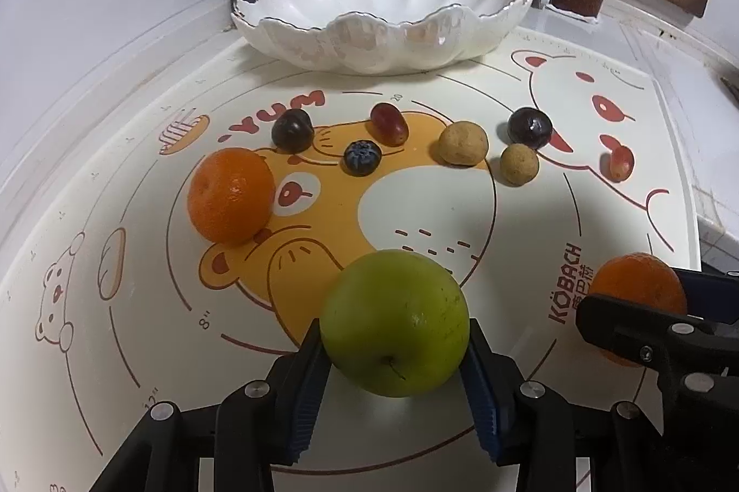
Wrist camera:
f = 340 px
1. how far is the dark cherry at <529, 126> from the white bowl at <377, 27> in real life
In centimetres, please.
11 cm
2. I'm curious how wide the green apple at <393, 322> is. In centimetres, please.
4 cm
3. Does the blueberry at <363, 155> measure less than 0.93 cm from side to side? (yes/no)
No
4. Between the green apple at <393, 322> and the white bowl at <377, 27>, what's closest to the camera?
The green apple
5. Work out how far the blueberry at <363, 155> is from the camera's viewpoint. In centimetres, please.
18 cm
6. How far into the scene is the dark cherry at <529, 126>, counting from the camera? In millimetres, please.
183 mm
